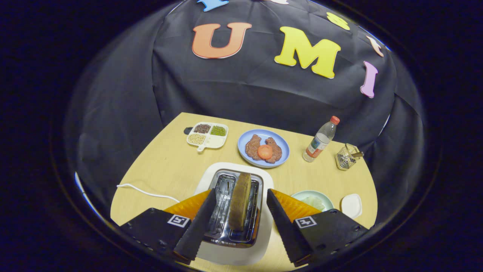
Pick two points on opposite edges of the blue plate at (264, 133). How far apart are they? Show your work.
Real size ≈ 20.0 cm
Edges: (238, 140), (288, 156)
Size in pixels = √((288 - 238)² + (156 - 140)²) = 52 px
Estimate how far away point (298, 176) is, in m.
0.380
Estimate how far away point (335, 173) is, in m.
0.395
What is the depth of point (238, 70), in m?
0.517
